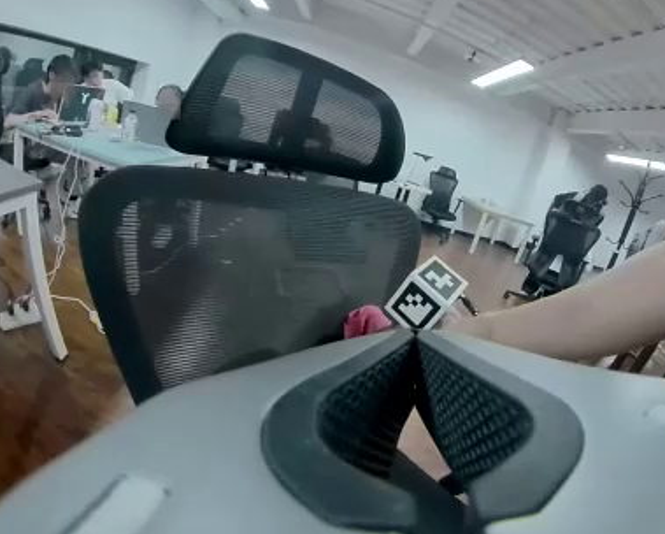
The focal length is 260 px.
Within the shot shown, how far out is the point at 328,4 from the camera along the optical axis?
271.7 cm

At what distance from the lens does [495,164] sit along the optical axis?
337.7 cm

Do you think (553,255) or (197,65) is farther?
(197,65)

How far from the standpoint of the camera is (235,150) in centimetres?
31.2

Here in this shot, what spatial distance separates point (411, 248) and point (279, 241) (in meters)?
0.23

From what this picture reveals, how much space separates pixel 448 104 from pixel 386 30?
1449 millimetres

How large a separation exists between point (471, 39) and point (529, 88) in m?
1.08

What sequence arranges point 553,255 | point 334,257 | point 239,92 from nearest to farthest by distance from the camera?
point 239,92 → point 334,257 → point 553,255

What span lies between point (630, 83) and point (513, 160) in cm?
209.2

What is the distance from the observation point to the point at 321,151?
359 mm

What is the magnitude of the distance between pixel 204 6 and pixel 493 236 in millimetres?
5928

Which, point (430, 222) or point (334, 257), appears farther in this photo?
point (430, 222)

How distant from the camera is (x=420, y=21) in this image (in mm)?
2199

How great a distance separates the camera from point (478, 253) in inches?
136.03

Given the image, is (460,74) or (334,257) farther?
(460,74)

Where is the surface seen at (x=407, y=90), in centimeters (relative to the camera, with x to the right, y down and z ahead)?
(97.7, -252.2, 316.0)

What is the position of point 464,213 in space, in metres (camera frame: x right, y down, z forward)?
(2.082, -0.815, 3.828)

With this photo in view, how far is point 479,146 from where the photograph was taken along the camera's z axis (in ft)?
10.88

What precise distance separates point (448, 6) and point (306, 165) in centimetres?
281.7

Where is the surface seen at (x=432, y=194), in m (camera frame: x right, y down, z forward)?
(1.422, -1.036, 3.543)

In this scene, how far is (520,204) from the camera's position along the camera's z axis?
355.8cm

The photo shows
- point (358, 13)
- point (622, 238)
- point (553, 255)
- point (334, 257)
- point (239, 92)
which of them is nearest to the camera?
point (239, 92)

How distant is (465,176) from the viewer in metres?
3.56
